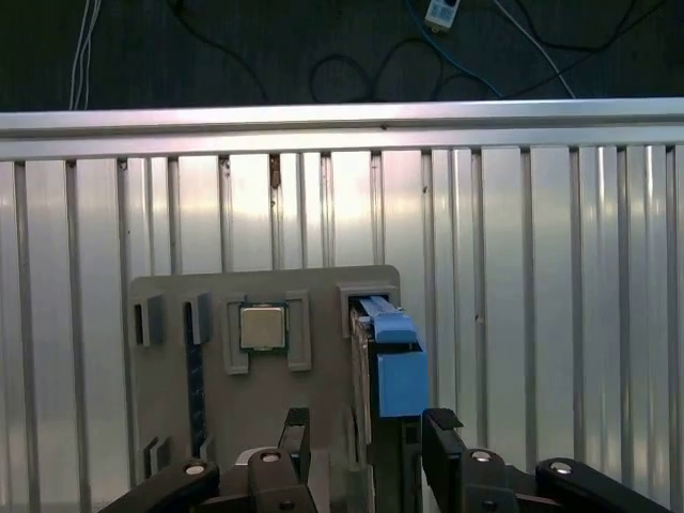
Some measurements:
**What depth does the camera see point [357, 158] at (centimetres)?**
I'd say 33.6 centimeters.

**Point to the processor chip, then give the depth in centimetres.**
[262, 327], 31.3 centimeters

